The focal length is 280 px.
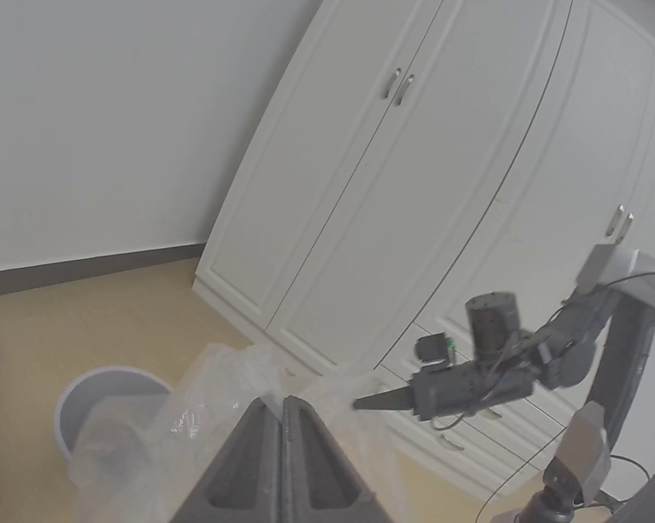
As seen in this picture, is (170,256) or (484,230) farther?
(170,256)

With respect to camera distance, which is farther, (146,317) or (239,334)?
(239,334)

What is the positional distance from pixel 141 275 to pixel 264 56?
42.13 inches

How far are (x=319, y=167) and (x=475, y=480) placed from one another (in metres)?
1.27

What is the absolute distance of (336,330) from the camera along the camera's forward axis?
953mm

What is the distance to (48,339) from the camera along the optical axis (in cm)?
52.4

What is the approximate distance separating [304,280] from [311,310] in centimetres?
10.9

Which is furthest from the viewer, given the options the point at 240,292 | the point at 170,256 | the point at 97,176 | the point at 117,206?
the point at 170,256

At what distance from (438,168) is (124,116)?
948 mm

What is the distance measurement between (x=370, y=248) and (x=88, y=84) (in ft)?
3.08

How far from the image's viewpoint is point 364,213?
87.2 centimetres

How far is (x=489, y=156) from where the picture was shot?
74.1 centimetres

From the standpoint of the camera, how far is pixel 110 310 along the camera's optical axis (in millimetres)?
761

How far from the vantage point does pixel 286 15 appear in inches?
36.33

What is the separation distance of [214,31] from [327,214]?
0.74m

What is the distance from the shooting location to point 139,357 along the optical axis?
0.69 metres

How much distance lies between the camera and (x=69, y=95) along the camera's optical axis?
1.468 feet

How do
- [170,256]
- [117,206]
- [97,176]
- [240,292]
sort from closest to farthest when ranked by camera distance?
[97,176] < [117,206] < [240,292] < [170,256]

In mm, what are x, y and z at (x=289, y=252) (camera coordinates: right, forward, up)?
(-130, 963, 33)

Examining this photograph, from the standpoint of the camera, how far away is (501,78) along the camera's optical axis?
689 millimetres

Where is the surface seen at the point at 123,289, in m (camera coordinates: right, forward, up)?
(-0.765, 0.883, -0.113)

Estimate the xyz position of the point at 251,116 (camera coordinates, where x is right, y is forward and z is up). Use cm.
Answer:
(-32.6, 114.8, 66.3)

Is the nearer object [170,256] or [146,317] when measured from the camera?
[146,317]
